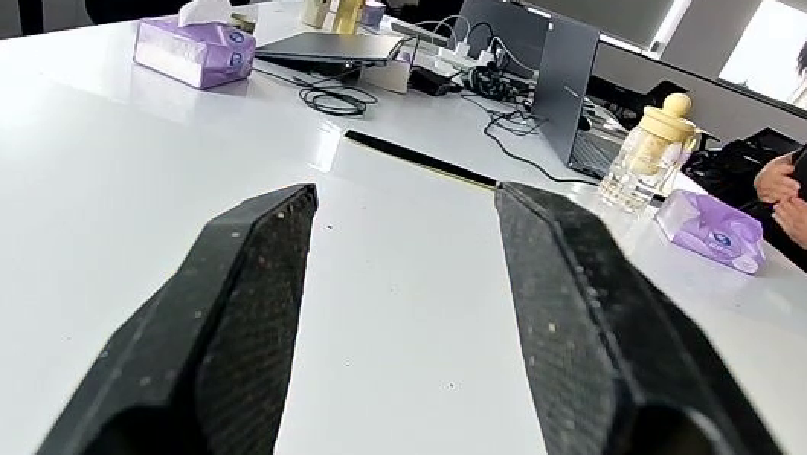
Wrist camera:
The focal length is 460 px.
[request] What depth does the camera see the laptop at column 586, row 154 at?
Options: 112 inches | 198 inches | 63 inches | 35 inches
[reply] 35 inches
[request] So how far is the purple tissue box at column 206, row 55 from the laptop at column 586, row 154?
Options: 51 inches | 27 inches
[reply] 27 inches
[request] is the purple tissue box at column 206, row 55 thinner than 6 inches across
Options: No | Yes
[reply] Yes
